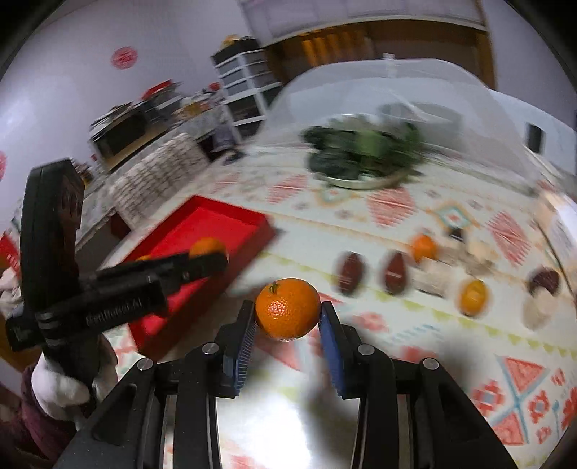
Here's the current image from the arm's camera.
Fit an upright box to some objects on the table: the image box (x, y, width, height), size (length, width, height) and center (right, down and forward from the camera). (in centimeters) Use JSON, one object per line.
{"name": "beige food piece", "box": [413, 258, 39, 39], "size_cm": [3.6, 2.3, 3.0], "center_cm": [13.2, 4.0, 17.2]}
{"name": "dark red date", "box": [338, 252, 27, 43], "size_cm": [3.7, 2.2, 2.5], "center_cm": [6.2, 4.0, 20.7]}

